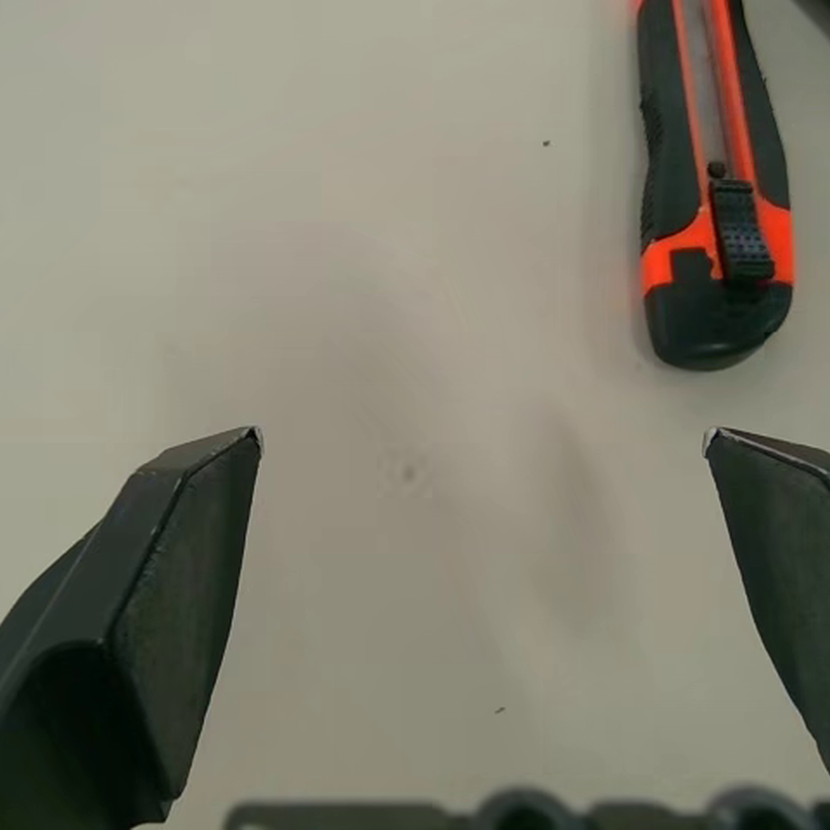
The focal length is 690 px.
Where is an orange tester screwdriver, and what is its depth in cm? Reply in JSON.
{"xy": [715, 217], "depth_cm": 17.1}
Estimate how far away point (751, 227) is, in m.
0.17
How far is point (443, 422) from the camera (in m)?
0.17
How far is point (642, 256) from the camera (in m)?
0.18
